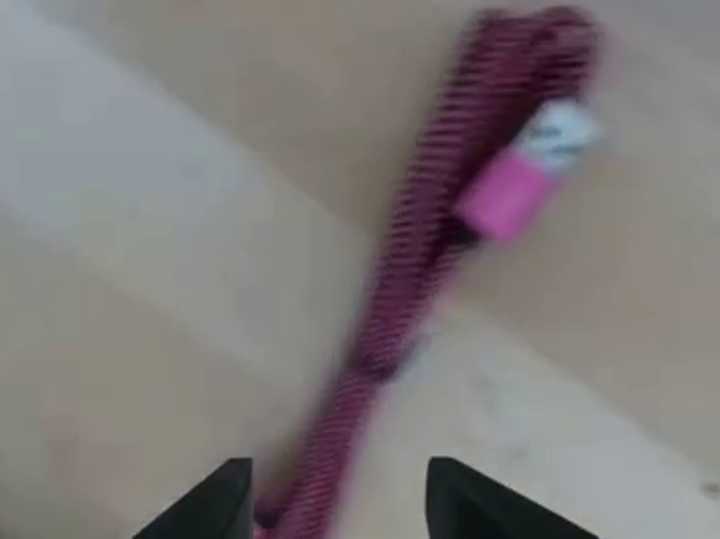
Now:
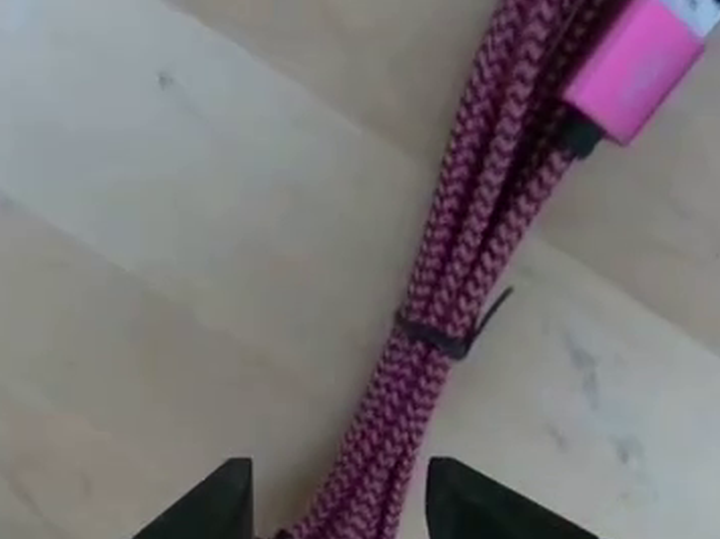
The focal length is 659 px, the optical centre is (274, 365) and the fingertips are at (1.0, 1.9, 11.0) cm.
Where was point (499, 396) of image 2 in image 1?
[425, 409]
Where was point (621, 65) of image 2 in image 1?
[496, 193]
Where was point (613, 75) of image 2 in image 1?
[490, 199]
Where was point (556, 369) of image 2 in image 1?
[466, 392]
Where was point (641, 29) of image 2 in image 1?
[510, 171]
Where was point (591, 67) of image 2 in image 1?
[471, 194]
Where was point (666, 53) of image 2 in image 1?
[530, 186]
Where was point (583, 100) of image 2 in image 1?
[467, 214]
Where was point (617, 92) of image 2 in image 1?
[495, 209]
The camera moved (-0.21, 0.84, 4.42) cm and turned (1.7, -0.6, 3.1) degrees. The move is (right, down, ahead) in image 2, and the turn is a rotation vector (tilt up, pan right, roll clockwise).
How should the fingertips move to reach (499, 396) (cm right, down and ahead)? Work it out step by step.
Match in image 1: (425, 409)
Lens distortion: small
With the camera's turn undone = (425, 409) rotated by (-1.7, 0.6, -3.1) degrees = (435, 420)
Shift in x = 435 - 499 = -64 px
Pixels from centre = 435 - 274 = 161 px
Depth = (focal length · move right - pixels from centre · move ahead) / shift = (659 · (-0.21) - 161 · 4.42) / (-64) = (-138.39 - 711.62) / (-64) = -850.01 / (-64) = 13.3 cm
Right of the camera = (x - centre x) · depth / focal length = (499 - 274) · 13.3 / 659 = 4.5 cm
Down from the camera = (y - centre y) · depth / focal length = (396 - 365) · 13.3 / 659 = 0.6 cm
Offset = (right, down, depth) - fingertips = (4.5, 0.6, 13.3) - (1.0, 1.9, 11.0) = (3.5, -1.3, 2.3) cm
Between the fingers? no
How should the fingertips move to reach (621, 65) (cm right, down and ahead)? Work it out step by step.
Match in image 1: (496, 193)
Lens distortion: small
With the camera's turn undone = (496, 193) rotated by (-1.7, 0.6, -3.1) degrees = (493, 201)
Shift in y = 201 - 65 = 136 px
Pixels from centre = 201 - 365 = -164 px
Depth = (focal length · move down - pixels from centre · move ahead) / shift = (659 · 0.84 - (-164) · 4.42) / 136 = (553.56 - (-724.88)) / 136 = 1278.44 / 136 = 9.4 cm
Right of the camera = (x - centre x) · depth / focal length = (621 - 274) · 9.4 / 659 = 4.9 cm
Down from the camera = (y - centre y) · depth / focal length = (65 - 365) · 9.4 / 659 = -4.3 cm
Offset = (right, down, depth) - fingertips = (4.9, -4.3, 9.4) - (1.0, 1.9, 11.0) = (3.9, -6.2, -1.6) cm
Between the fingers? no
